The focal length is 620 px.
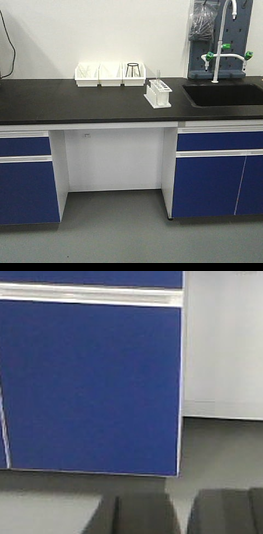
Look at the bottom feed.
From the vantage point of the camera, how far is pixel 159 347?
4.138ft

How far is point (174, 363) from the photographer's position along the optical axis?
127.7 centimetres

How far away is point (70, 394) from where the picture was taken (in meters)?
1.344

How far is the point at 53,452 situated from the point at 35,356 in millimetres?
241

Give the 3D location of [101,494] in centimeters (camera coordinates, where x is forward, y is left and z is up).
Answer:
(146.8, 6.7, -21.2)

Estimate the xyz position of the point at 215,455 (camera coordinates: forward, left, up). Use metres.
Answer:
(1.577, -0.214, -0.133)

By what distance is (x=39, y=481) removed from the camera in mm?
1513

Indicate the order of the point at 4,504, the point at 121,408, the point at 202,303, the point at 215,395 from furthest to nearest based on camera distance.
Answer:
the point at 215,395 > the point at 202,303 > the point at 4,504 > the point at 121,408

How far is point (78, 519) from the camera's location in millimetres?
1403

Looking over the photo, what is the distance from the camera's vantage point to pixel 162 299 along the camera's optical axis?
1207 mm

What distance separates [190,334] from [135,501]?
4.996ft

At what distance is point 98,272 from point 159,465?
0.463 meters

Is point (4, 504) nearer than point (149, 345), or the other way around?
point (149, 345)

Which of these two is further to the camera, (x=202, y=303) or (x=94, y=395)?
(x=202, y=303)

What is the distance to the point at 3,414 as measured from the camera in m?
1.394

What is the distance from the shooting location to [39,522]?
139.4cm

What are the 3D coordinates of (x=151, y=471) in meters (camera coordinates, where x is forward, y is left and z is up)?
(1.423, -0.046, -0.156)

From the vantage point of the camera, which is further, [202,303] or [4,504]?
[202,303]

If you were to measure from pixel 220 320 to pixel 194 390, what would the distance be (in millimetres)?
220

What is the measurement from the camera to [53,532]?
1.364 m

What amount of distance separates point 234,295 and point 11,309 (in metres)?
0.578

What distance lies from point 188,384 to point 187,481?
0.314 m

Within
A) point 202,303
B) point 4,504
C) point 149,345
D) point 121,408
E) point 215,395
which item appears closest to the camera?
point 149,345
